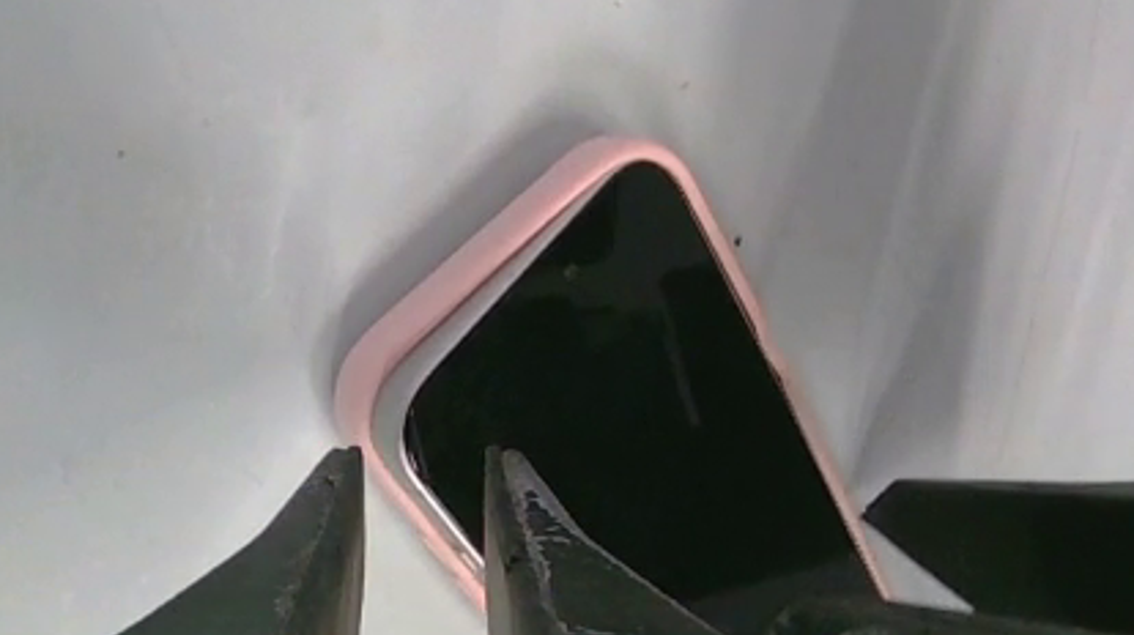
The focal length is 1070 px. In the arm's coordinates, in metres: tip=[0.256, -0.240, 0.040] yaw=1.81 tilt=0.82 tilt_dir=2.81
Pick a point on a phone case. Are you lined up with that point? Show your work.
Phone case: pixel (576, 176)
Going straight down, the gripper lands at: (333, 431)
Offset right in the image ≈ 0.046 m
Offset up in the image ≈ 0.039 m
Image right, in the arm's axes = (cos(yaw), sin(yaw)) = (cos(1.81), sin(1.81)) = (-0.237, 0.972)
Image up, in the arm's axes = (-sin(yaw), cos(yaw)) = (-0.972, -0.237)
Move = offset right × image right + offset up × image up = 0.046 × (-0.237, 0.972) + 0.039 × (-0.972, -0.237) = (-0.049, 0.035) m
Target = tip + move = (0.256, -0.240) + (-0.049, 0.035) = (0.207, -0.205) m
Length of the move = √((-0.049)² + 0.035²) = 0.060 m
Lined up (within 0.02 m)? 0.060 ≥ 0.02, so no
